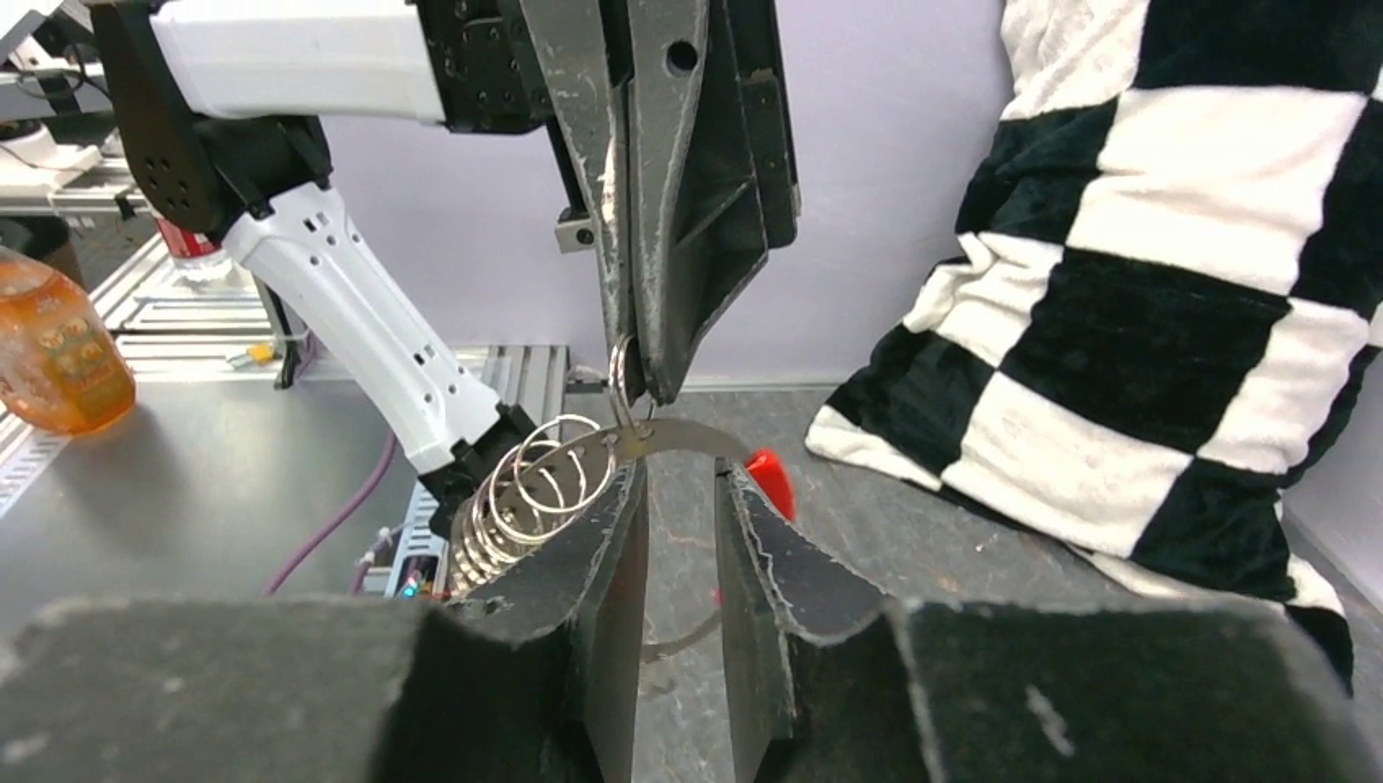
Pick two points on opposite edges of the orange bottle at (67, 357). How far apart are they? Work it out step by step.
True size ≈ 14.8 cm
Edges: (67, 278), (67, 433)
Apparent size = 433 - 278 = 155 px
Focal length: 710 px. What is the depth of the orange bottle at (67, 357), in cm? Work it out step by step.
Distance from the camera = focal length · true size / apparent size = 710 · 14.8 / 155 = 67.8 cm
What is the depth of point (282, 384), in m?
0.746
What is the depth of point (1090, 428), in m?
0.570
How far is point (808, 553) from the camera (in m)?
0.093
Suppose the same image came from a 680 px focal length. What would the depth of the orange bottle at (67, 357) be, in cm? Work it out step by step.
Distance from the camera = focal length · true size / apparent size = 680 · 14.8 / 155 = 64.9 cm
